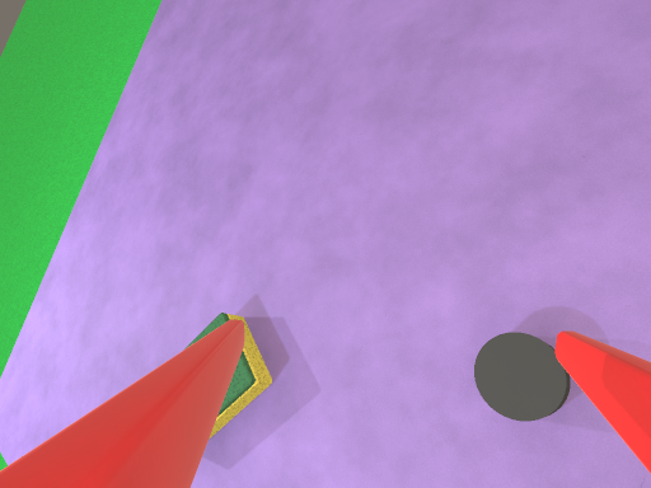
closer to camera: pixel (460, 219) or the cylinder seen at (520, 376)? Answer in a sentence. Comparing pixel (460, 219) with the cylinder seen at (520, 376), the nearer to the camera is the cylinder seen at (520, 376).
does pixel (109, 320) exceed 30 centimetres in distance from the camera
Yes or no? Yes
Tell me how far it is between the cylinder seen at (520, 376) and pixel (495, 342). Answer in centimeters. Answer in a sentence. The segment joining the cylinder seen at (520, 376) and pixel (495, 342) has a length of 2.1 centimetres.
